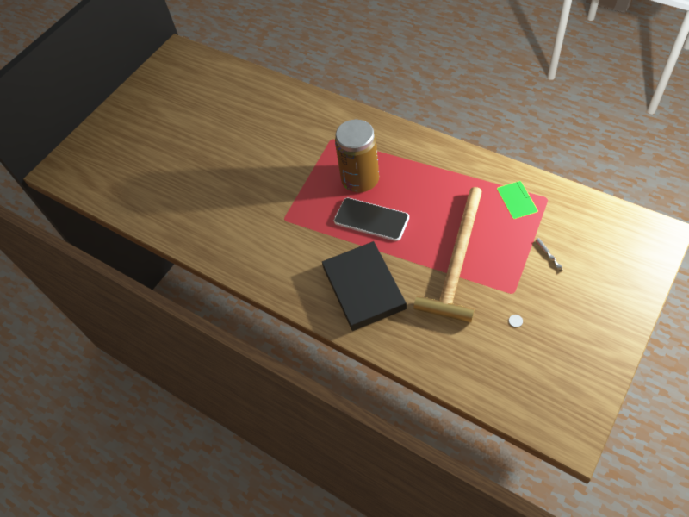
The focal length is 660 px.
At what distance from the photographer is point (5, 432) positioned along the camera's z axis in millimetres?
1945

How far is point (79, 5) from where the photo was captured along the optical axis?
149.5 centimetres

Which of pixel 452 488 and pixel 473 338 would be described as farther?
pixel 473 338

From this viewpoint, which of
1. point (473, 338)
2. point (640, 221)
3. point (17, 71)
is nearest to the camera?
point (473, 338)

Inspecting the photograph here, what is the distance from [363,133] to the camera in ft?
4.312

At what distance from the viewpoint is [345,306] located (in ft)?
4.084

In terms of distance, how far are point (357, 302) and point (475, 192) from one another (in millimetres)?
348

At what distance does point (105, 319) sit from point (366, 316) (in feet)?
2.230

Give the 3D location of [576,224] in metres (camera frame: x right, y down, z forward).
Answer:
(0.467, -0.068, 1.323)

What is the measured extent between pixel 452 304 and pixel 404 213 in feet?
0.794

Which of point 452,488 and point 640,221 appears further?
point 640,221

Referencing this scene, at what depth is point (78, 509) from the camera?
1.804 meters

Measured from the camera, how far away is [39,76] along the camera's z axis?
1.466 metres

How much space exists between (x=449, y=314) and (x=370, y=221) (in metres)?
0.270

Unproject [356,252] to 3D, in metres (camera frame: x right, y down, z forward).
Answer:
(0.025, -0.011, 1.307)

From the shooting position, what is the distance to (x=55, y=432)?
1931mm

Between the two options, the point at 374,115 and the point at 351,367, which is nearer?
the point at 374,115

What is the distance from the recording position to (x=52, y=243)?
1221mm

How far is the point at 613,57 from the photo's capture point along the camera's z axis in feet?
8.268

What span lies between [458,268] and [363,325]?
0.216m

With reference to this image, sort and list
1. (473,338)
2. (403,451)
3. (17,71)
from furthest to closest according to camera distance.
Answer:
(17,71)
(473,338)
(403,451)

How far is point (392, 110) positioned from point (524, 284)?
4.519ft

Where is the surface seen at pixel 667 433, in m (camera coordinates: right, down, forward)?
(0.861, 0.468, 1.756)
